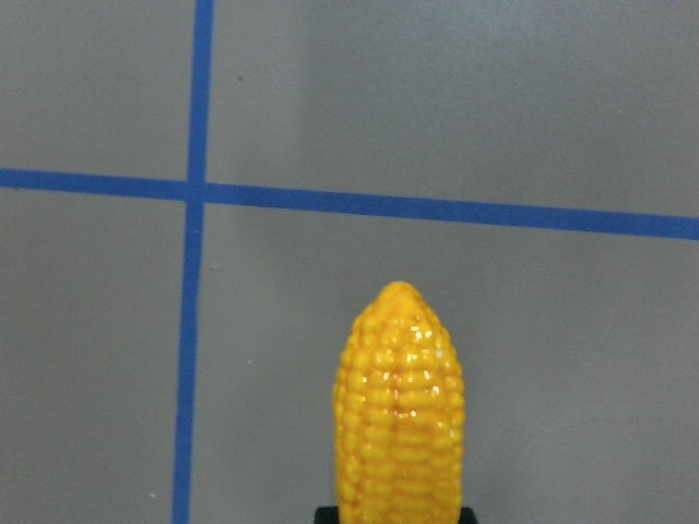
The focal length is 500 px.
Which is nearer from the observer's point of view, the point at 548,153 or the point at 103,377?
the point at 548,153

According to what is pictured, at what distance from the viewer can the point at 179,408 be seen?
0.882 feet

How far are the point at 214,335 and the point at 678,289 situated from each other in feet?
0.743

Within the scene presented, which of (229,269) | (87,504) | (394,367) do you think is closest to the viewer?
(394,367)

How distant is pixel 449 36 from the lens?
9.36 inches

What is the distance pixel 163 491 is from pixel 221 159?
0.182m

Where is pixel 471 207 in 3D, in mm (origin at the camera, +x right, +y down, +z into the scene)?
(58, -25, 242)

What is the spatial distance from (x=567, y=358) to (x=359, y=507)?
0.484 feet

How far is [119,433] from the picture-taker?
10.82 inches

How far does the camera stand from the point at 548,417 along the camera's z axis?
0.244 m

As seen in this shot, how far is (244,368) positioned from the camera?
10.32 inches

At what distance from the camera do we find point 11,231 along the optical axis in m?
0.275

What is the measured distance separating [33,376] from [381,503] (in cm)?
23.6

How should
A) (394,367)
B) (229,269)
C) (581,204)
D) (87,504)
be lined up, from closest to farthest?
(394,367), (581,204), (229,269), (87,504)

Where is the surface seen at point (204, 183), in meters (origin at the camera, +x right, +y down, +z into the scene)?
(-0.074, -0.039, 0.258)

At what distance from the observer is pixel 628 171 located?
0.760 feet

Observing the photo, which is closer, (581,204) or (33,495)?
(581,204)

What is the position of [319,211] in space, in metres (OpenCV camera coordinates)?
(-0.015, -0.024, 0.252)

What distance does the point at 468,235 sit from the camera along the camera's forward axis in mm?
243

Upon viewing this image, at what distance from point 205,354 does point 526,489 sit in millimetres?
175

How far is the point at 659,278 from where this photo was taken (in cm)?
23.3

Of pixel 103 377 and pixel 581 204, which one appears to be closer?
pixel 581 204

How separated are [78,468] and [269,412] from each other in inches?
4.61
